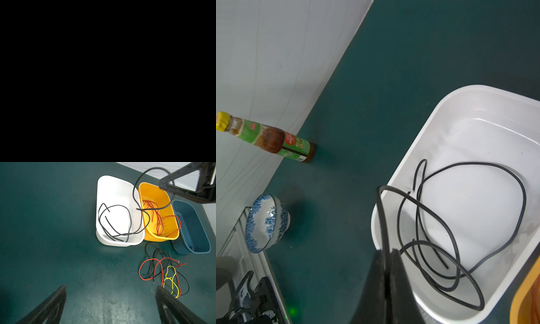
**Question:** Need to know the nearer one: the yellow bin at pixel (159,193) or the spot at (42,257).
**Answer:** the spot at (42,257)

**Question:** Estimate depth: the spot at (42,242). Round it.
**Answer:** 26 centimeters

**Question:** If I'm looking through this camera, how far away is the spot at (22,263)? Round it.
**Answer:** 23 centimeters

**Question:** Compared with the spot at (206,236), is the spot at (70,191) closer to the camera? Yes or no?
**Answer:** yes

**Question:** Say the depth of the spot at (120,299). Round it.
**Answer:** 28 centimeters

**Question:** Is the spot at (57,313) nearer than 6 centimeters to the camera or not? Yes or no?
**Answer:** no

